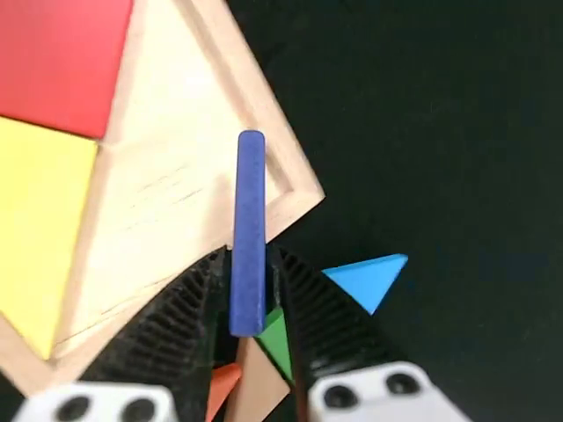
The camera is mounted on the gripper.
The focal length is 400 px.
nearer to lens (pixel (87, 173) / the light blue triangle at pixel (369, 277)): Pixel (87, 173)
